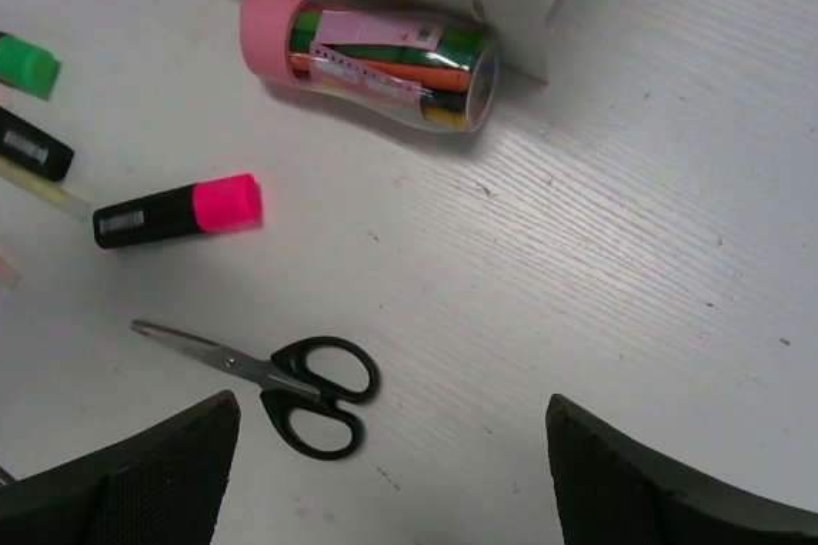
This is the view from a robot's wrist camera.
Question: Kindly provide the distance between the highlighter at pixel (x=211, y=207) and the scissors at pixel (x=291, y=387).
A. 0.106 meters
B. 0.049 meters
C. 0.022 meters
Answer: A

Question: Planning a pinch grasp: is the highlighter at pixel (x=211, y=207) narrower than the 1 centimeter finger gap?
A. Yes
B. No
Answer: B

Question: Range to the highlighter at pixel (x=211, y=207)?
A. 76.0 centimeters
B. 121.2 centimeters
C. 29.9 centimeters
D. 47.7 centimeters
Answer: C

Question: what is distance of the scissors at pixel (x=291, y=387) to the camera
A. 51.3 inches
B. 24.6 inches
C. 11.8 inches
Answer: C

